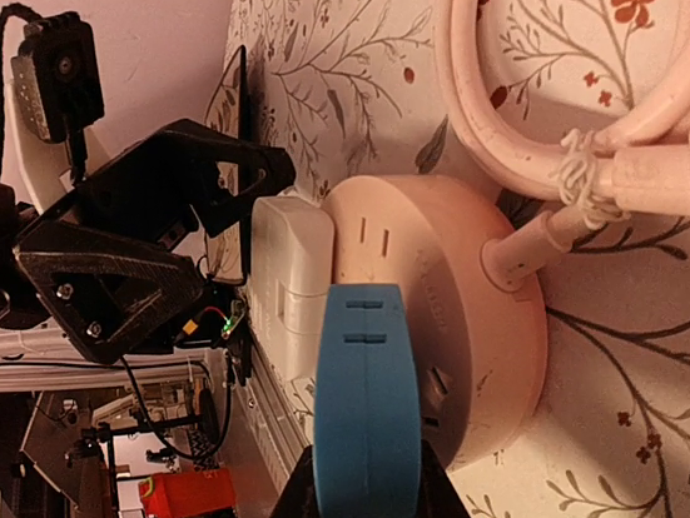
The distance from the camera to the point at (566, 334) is 3.9 in.
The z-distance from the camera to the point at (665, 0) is 2.4 in.
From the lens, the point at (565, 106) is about 3.7 in away.
